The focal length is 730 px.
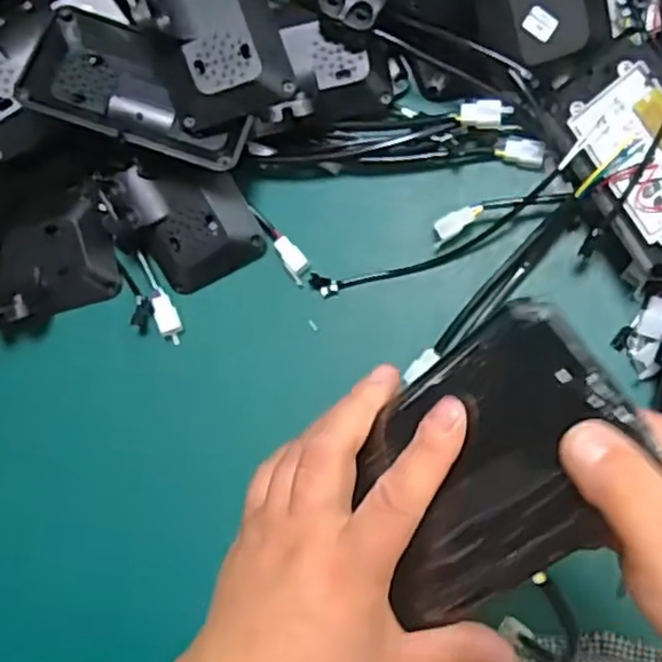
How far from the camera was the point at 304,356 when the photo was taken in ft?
1.890

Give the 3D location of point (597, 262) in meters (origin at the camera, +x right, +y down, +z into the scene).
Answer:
(0.202, -0.052, 0.544)

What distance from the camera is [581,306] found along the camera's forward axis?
0.541m

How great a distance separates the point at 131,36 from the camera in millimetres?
557

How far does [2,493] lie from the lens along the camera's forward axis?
0.633 meters

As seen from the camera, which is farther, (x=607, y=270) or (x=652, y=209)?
(x=607, y=270)

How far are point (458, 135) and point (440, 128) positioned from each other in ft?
0.060

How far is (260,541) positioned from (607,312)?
1.122 ft

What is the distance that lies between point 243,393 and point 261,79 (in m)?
0.235

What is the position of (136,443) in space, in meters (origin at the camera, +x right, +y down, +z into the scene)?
(-0.158, 0.092, 0.608)

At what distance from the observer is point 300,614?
0.935ft

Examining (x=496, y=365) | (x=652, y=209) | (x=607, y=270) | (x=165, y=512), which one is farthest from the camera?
(x=165, y=512)

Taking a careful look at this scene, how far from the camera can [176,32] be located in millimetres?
523

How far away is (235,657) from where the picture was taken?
0.291 metres

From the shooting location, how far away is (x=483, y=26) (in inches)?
20.55

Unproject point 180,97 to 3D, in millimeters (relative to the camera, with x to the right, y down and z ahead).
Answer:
(-106, -165, 533)

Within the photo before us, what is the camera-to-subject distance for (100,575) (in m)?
0.636

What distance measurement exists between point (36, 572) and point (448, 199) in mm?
472

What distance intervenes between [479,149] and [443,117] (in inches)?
1.47

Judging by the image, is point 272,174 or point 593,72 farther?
point 272,174

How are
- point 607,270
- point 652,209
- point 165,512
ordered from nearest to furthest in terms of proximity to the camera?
1. point 652,209
2. point 607,270
3. point 165,512

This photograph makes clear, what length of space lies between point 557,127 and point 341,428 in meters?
0.327
